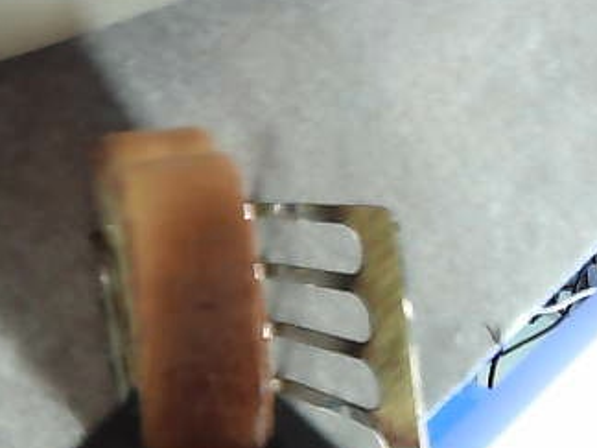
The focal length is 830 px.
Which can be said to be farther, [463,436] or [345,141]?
[463,436]

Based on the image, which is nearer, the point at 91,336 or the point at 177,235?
the point at 177,235

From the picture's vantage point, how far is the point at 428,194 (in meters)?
0.29

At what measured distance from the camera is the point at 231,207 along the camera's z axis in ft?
0.35

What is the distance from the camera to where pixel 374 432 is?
235mm

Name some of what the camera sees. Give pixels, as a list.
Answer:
- rack [349, 332]

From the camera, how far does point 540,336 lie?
1.057ft

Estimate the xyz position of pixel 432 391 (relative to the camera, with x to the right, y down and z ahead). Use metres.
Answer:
(0.046, 0.058, 0.296)

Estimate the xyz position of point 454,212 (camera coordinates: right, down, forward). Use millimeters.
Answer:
(53, -4, 295)

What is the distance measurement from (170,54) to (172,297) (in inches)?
6.13

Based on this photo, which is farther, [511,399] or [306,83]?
[511,399]

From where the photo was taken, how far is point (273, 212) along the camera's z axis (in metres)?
0.26

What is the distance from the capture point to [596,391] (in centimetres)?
33.6

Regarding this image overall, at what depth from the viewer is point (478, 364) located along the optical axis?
0.30 meters

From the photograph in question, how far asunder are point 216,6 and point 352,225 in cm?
8.1

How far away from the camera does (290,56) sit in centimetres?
26.3

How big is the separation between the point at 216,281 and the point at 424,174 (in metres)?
0.19

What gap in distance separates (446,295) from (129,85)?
131 millimetres
